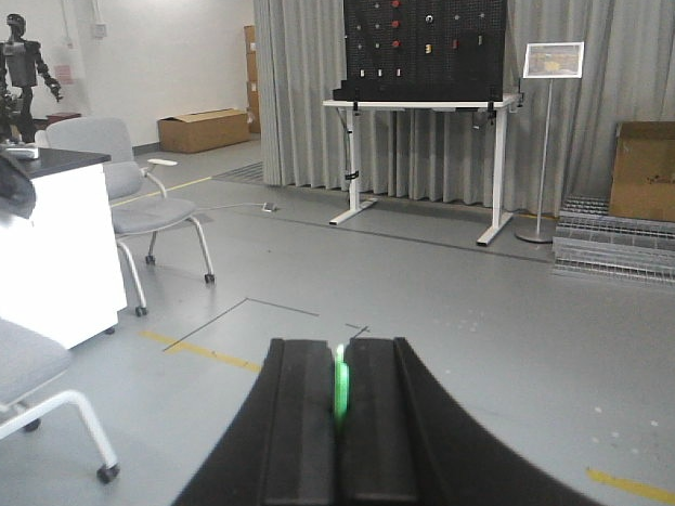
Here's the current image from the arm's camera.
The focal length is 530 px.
Give me the range from the camera to the spot at x=315, y=477. Use m. Tell me briefly. Roughly 0.08 m from the viewpoint.
What's the z-distance of the spot at x=53, y=467 from the camera in m? Tell me briefly. Approximately 1.60 m.
depth from camera for the spot at x=151, y=448
Use m. Tell me briefly. Approximately 1.66 m.
Camera-wise, the spot at x=206, y=471 or the spot at x=372, y=182, which is closer? Tell me briefly. Looks like the spot at x=206, y=471.
Estimate the distance from the camera to the spot at x=528, y=285. Use m. Answer in a sentence. I'd say 2.65 m.
Give an estimate of the distance between the spot at x=647, y=76 and the spot at x=528, y=285. Use m. Tell me briefly. Straight line: 1.58 m.
The spot at x=647, y=76 is how far from the camera in m? Tell me briefly. Roughly 3.16 m from the viewpoint.
